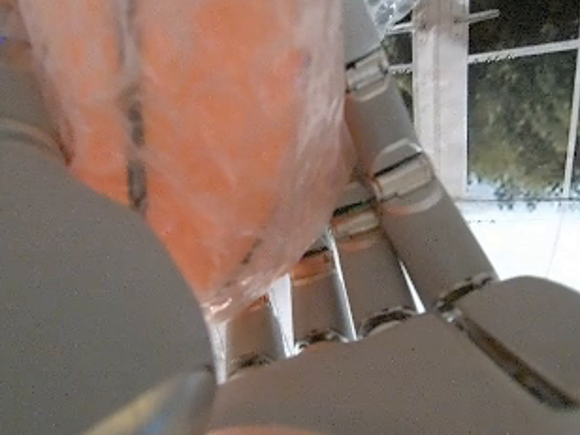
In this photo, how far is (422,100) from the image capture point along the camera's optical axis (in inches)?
14.73

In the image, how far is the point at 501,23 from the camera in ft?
1.100

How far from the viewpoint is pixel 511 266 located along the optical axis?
1.382 ft

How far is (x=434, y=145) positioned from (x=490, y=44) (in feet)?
0.270

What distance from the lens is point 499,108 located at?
35.2 cm

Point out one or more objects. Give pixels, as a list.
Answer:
- ball (172, 61)

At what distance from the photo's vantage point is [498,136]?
0.361 m

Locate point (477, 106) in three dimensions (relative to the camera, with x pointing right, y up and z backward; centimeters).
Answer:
(15.2, 8.3, -35.8)

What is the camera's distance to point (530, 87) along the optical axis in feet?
1.113

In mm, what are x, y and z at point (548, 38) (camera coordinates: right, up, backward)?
(188, 119, -325)

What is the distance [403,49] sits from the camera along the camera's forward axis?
369 millimetres

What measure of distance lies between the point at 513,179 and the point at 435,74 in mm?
105

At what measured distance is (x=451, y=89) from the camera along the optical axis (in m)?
0.362
